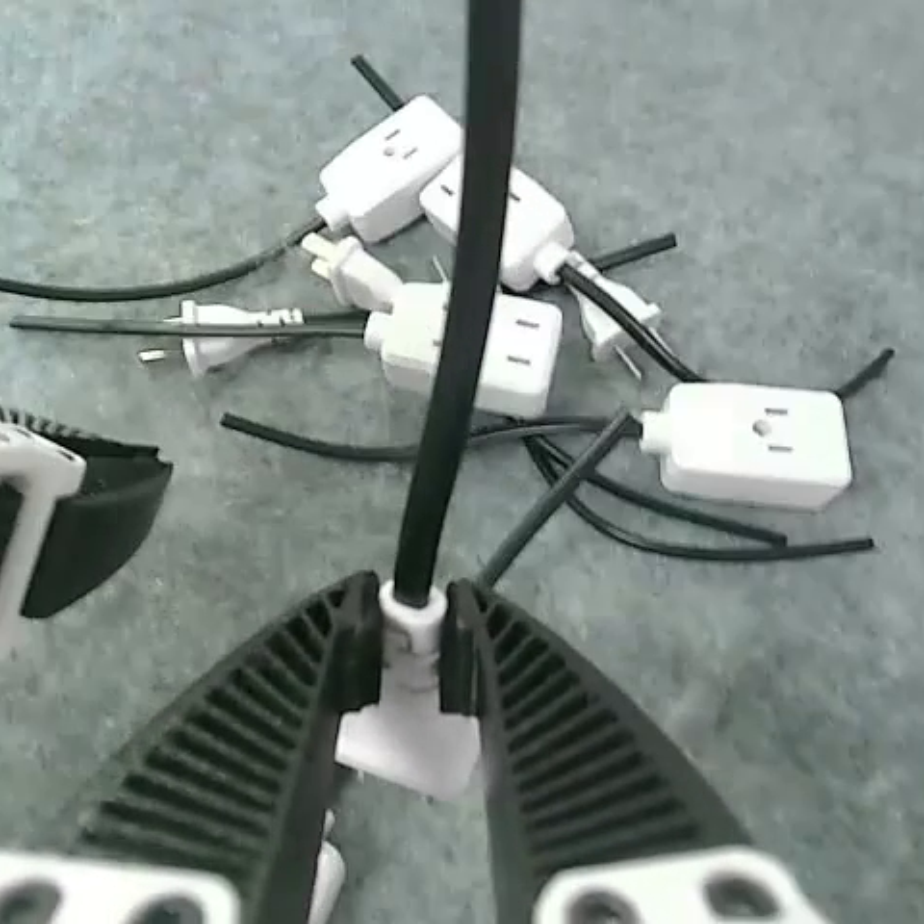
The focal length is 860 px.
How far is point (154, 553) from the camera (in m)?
0.257
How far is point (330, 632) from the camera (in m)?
0.119
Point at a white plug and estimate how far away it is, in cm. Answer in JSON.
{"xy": [745, 443], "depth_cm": 24.2}
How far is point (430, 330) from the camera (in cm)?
25.0
